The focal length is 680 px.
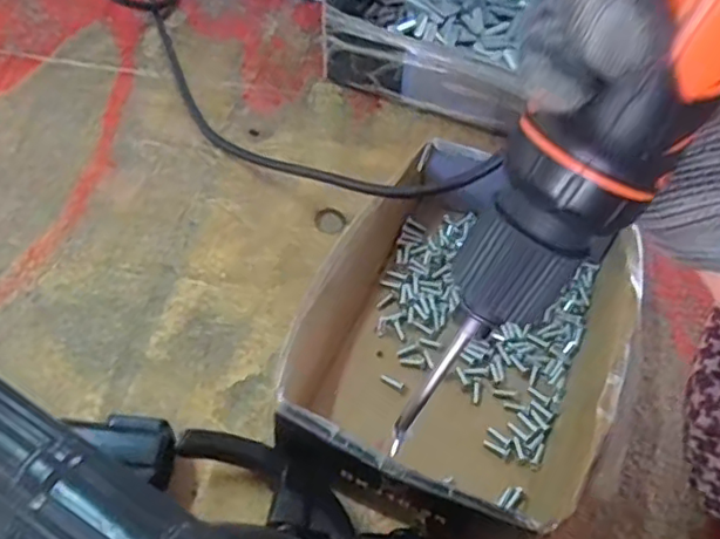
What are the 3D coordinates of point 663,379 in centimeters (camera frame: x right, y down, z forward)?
(16.2, 5.9, 36.2)

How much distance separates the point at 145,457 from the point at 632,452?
0.236 meters

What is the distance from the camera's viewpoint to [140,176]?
44.4 centimetres

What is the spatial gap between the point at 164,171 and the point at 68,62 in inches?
5.72

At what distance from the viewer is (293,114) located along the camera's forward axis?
485 mm

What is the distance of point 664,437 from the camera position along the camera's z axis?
34.7 centimetres

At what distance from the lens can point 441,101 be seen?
0.478 metres

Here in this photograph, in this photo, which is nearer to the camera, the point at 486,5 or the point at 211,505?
the point at 211,505

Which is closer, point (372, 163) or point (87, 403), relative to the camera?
point (87, 403)

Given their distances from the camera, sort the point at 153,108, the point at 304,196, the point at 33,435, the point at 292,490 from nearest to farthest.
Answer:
the point at 33,435 < the point at 292,490 < the point at 304,196 < the point at 153,108

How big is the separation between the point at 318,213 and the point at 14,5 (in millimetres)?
339

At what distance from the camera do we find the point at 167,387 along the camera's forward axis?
1.154ft

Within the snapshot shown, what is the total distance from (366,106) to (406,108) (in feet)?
0.096

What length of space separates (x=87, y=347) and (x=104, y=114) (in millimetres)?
191

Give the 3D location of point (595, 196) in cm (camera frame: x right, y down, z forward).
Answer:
(5.8, -1.8, 16.6)

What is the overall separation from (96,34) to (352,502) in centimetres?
41.5

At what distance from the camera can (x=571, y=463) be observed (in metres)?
0.299

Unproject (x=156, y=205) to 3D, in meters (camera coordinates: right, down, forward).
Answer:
(-0.129, -0.040, 0.429)

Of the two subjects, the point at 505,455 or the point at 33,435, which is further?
the point at 505,455

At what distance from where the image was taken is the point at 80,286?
388 mm

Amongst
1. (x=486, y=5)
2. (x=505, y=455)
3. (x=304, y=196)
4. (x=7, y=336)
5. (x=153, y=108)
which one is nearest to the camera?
(x=505, y=455)

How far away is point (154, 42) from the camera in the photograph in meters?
0.531

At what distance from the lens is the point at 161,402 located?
34.6cm
